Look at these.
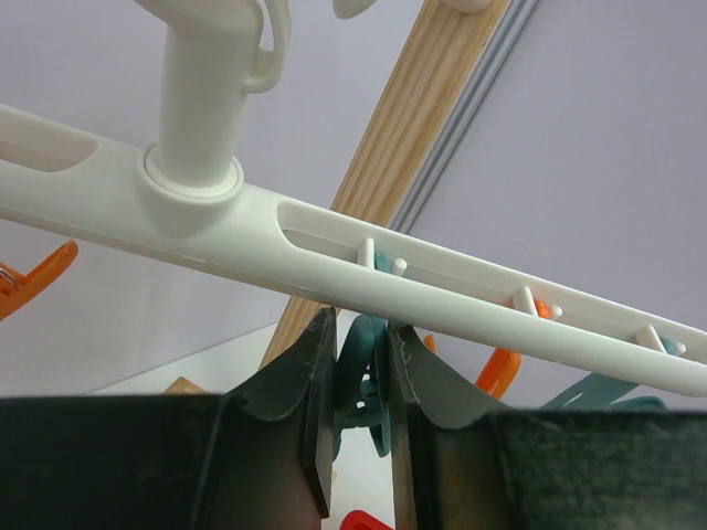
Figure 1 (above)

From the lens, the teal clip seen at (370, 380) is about 5.0 inches away.
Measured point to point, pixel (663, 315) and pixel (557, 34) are 17.1 inches apart.
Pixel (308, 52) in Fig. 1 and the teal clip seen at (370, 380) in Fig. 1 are 16.0 inches apart.
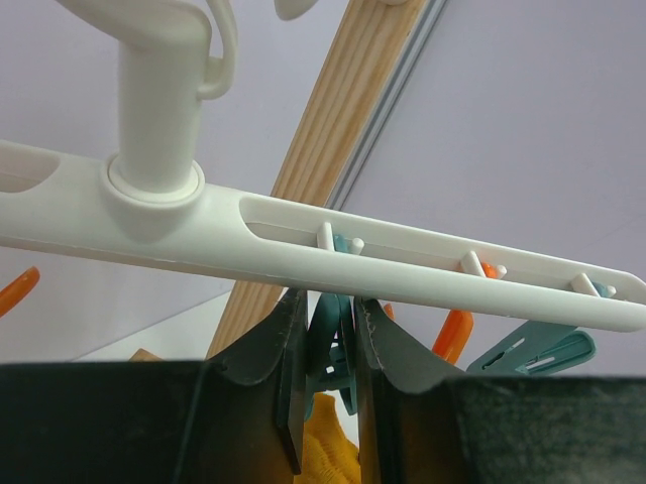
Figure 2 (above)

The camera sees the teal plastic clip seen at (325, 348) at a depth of 4.9 inches.
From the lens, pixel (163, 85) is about 3.0 inches away.
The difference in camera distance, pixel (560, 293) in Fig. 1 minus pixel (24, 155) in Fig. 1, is 1.5 inches.
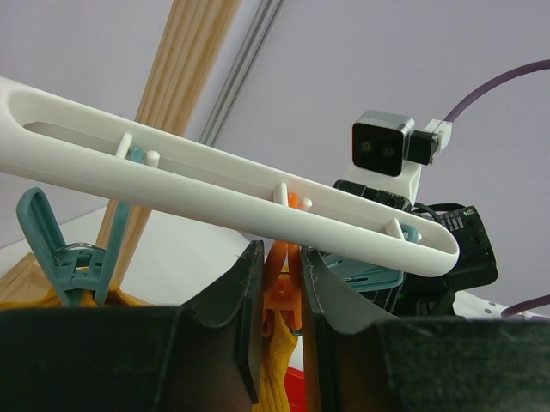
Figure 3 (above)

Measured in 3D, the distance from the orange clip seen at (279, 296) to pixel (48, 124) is 4.1 inches.
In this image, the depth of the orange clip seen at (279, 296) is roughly 5.5 inches.
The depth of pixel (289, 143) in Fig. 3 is 30.4 inches.
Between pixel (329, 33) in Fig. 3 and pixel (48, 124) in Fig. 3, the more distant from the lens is pixel (329, 33) in Fig. 3.
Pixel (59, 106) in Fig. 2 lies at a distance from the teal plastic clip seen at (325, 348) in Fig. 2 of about 13.3 inches.
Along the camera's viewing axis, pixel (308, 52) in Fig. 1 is 17.3 inches out.
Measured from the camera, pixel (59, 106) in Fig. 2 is 12.9 inches away.
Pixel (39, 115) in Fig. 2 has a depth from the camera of 12.6 inches.
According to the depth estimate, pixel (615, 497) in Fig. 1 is 1.1 inches from the camera.
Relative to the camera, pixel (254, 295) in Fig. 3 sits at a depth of 3.6 inches.
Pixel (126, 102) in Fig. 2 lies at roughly 3.1 inches from the camera.
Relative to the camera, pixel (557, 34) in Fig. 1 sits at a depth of 24.8 inches.
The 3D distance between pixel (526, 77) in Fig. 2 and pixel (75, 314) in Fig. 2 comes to 28.6 inches.
